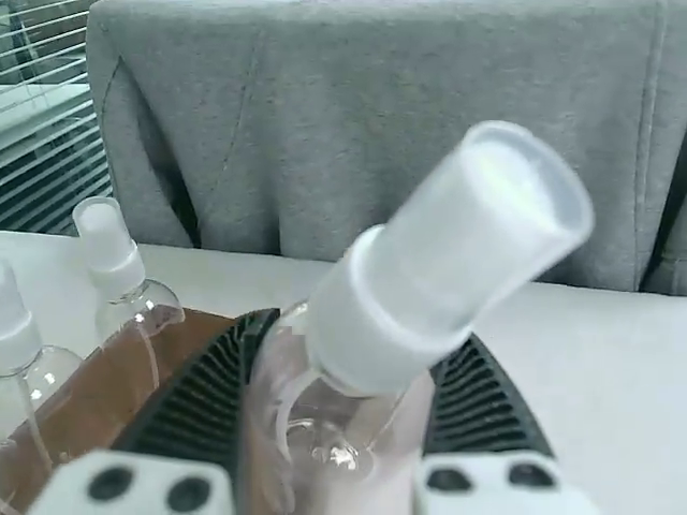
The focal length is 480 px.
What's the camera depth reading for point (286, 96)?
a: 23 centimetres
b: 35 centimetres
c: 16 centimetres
b
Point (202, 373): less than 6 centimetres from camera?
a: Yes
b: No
b
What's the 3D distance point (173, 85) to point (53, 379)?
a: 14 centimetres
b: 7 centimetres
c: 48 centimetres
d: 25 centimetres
d
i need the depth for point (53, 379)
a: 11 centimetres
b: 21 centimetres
b
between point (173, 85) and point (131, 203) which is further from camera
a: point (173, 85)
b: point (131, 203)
b
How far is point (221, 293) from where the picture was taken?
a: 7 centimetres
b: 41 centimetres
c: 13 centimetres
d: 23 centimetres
b
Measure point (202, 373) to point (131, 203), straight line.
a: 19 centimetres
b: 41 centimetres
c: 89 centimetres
b
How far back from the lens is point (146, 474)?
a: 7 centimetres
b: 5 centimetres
a
